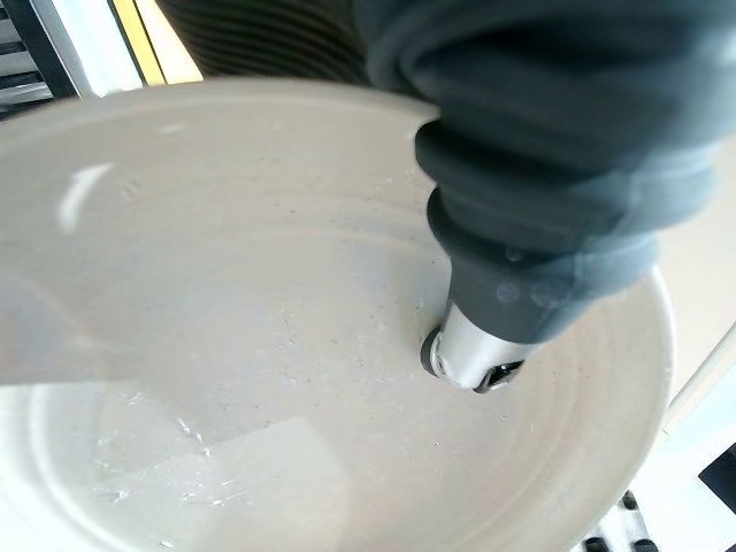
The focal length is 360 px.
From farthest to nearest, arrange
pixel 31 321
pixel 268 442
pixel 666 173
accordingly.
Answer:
pixel 268 442 → pixel 31 321 → pixel 666 173

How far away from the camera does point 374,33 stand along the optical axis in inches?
2.54

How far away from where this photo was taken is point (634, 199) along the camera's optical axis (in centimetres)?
6.4

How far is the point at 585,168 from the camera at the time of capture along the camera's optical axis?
63mm

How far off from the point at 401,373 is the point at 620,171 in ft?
0.291

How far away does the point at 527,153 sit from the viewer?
0.065 metres

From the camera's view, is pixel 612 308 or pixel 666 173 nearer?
pixel 666 173

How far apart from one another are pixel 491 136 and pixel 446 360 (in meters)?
0.064

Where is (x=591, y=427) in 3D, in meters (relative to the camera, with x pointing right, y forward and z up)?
(0.073, 0.122, -0.044)

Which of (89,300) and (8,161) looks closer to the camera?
(8,161)

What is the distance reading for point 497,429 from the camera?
0.443 feet

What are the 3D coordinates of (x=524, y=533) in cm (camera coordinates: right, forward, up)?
(5.8, 14.0, -9.2)

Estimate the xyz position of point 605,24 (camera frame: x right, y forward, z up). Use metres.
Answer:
(0.032, 0.050, 0.038)

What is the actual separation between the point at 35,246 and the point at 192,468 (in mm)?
87

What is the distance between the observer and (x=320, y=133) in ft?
0.252

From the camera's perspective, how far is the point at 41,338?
0.095m

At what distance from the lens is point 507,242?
76 mm

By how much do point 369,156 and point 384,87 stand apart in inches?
0.57

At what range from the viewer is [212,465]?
129mm

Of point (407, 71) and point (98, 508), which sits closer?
point (407, 71)

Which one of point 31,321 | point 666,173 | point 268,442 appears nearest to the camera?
point 666,173

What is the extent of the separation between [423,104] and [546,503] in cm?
14.2

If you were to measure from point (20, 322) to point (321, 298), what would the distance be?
7.6cm
